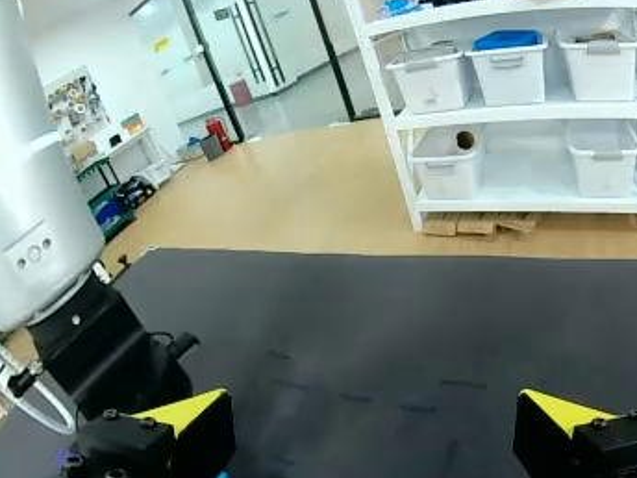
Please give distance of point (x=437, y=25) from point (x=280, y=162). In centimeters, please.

I'd say 204 centimeters.

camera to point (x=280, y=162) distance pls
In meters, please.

It's roughly 3.41 meters from the lens.

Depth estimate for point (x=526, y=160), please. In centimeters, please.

It's roughly 160 centimeters from the lens.

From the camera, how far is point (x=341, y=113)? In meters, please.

The depth is 3.67 meters.

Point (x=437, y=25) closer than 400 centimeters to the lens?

yes

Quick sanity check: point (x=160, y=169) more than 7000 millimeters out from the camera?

no

